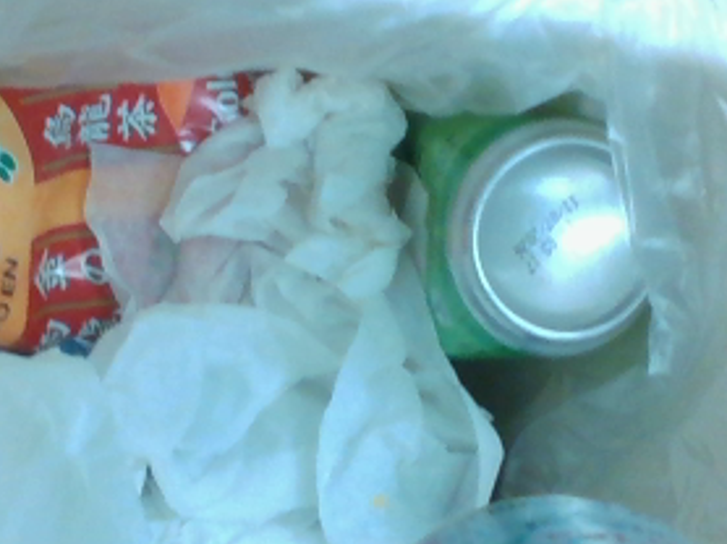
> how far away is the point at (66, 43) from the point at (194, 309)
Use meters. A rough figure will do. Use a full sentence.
The straight-line distance between the point at (194, 309) and the point at (66, 43) is 0.07 m.
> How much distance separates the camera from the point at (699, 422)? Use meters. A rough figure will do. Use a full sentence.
Along the camera's viewing axis, the point at (699, 422) is 0.38 m out.
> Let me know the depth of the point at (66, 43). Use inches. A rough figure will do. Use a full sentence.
From the lens, the point at (66, 43) is about 14 in away.
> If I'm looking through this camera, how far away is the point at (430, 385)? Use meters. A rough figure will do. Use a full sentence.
The point at (430, 385) is at a depth of 0.40 m.
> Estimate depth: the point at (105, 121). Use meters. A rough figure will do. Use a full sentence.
The point at (105, 121) sits 0.40 m from the camera.
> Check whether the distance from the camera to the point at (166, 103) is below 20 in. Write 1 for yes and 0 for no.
1
